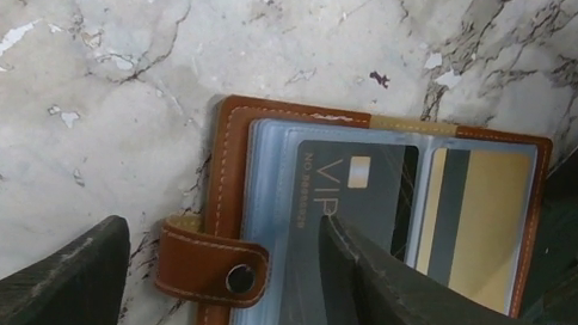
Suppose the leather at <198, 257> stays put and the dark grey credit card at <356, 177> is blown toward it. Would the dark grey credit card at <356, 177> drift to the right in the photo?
No
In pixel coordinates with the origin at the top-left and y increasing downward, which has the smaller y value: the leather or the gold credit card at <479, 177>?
The gold credit card
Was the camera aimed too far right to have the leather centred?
Yes
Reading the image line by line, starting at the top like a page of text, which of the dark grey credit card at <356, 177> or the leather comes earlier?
The dark grey credit card
